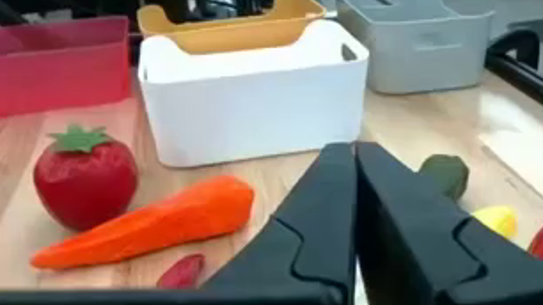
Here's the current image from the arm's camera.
Question: If a divider is placed between the red tomato near x=84, y=167 and the orange carrot, on which side of it in the image does the red tomato near x=84, y=167 end up, left or right?
Answer: left

Question: Asked which side of the red tomato near x=84, y=167 the orange carrot is on, which answer would be the truth, left or right?
Answer: right

